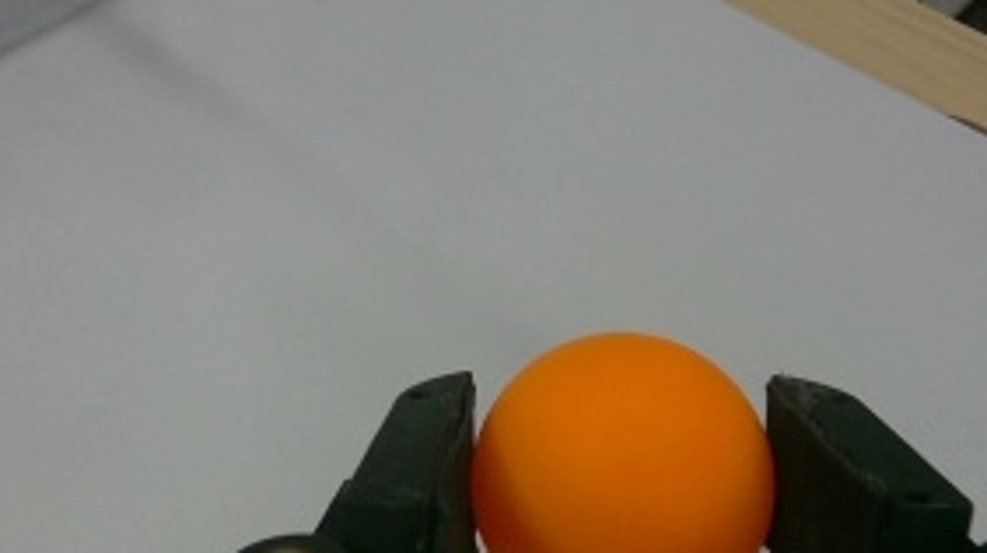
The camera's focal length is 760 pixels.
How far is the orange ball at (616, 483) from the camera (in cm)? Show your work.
True span ~ 3.6 cm
Edge pixels: (474, 483), (771, 483)
Span in pixels = 771 - 474 = 297 px
Distance = focal length * true span / span in pixels = 760 * 3.6 / 297 = 9.2 cm
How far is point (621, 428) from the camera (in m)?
0.085
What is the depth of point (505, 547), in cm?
9.0
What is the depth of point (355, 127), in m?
0.259
